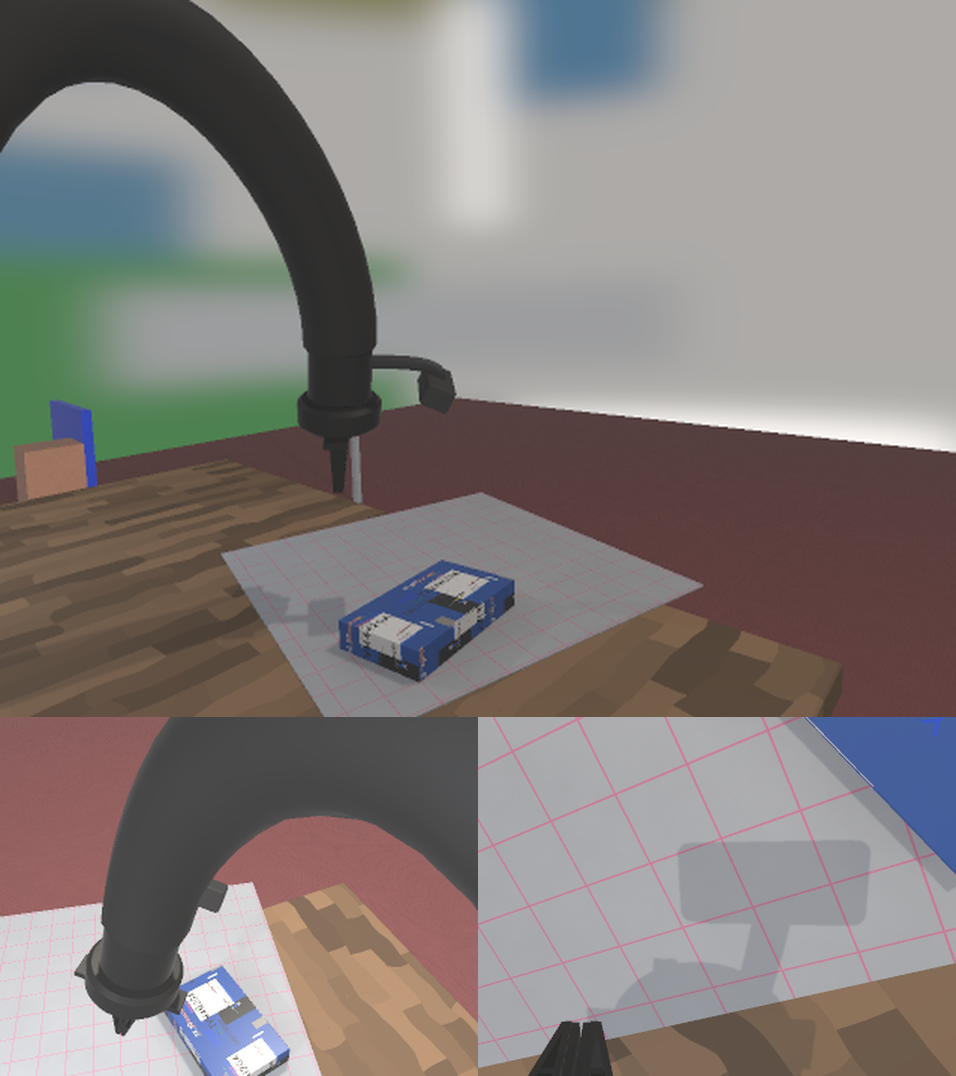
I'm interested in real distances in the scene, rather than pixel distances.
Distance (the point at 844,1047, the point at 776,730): 14.6cm
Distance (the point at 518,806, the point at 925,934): 17.4cm
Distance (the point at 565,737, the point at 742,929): 10.8cm
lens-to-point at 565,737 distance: 22.9cm
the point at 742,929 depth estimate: 25.8cm
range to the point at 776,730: 21.6cm
